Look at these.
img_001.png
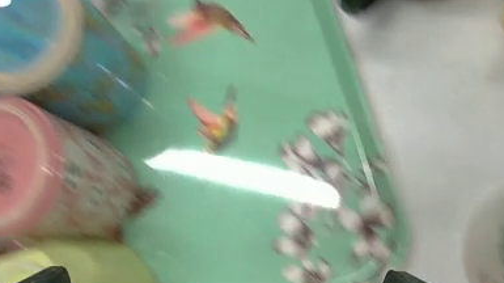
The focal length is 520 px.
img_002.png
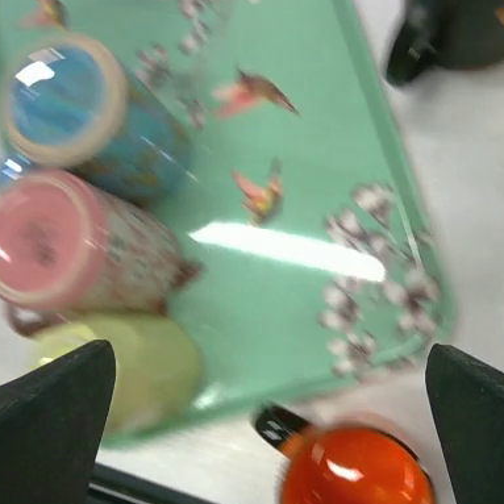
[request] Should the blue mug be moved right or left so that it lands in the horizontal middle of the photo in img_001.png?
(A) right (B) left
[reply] (A) right
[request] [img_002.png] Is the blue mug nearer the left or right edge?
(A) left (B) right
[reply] (A) left
